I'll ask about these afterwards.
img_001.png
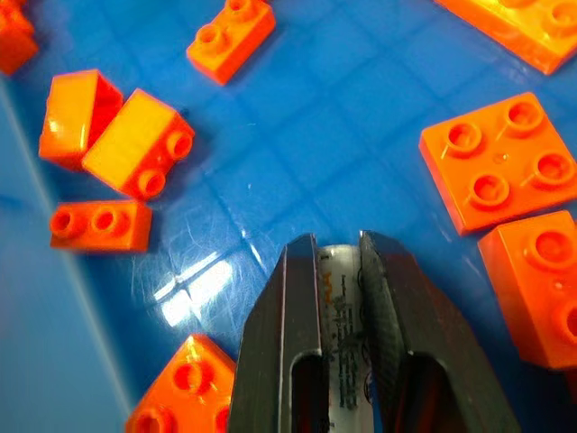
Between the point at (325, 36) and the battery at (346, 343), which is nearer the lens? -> The battery at (346, 343), it seems.
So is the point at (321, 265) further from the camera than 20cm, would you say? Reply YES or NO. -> NO.
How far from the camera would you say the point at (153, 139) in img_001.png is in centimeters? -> 11.9cm from the camera.
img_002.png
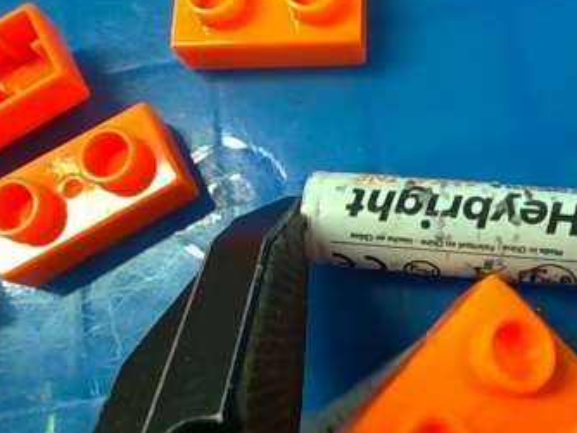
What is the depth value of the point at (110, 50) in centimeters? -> Estimated at 12.4cm.
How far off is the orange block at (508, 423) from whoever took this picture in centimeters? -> The depth is 8.3cm.
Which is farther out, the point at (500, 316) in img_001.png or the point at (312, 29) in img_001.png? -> Probably the point at (312, 29) in img_001.png.
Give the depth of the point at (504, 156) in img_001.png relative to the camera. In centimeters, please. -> It's 10.1cm away.
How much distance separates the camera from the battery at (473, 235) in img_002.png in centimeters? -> Estimated at 9.6cm.
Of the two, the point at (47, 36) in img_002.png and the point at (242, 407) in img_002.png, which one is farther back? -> Farther: the point at (47, 36) in img_002.png
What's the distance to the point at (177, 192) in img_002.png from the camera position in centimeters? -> The camera is 10.9cm from the point at (177, 192) in img_002.png.
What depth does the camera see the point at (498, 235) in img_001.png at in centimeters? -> It's about 9.0cm away.
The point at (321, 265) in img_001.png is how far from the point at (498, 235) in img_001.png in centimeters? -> My estimate is 4.6cm.
